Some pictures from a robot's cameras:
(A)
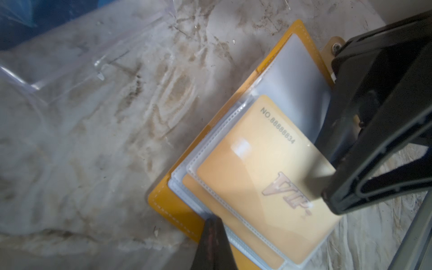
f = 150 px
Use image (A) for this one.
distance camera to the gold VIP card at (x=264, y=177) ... 8.5 cm
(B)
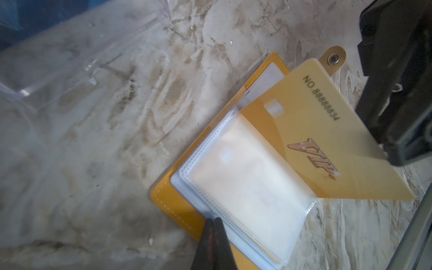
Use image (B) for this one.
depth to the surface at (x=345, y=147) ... 8.4 cm
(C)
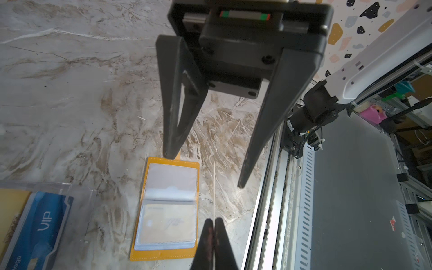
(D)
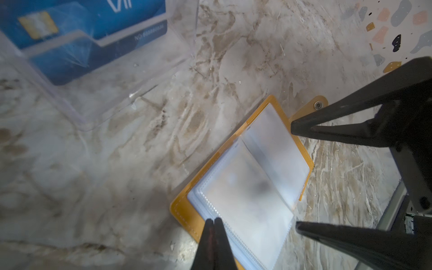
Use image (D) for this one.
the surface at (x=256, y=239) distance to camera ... 12.8 cm
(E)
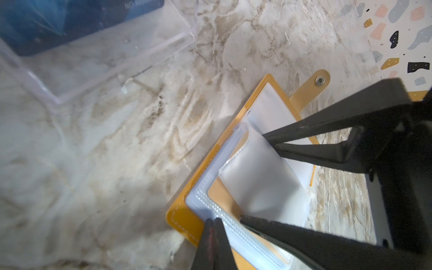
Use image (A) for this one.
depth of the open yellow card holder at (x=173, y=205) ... 9.2 cm
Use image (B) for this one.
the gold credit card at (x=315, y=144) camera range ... 9.4 cm
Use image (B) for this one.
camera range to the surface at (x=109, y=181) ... 8.5 cm
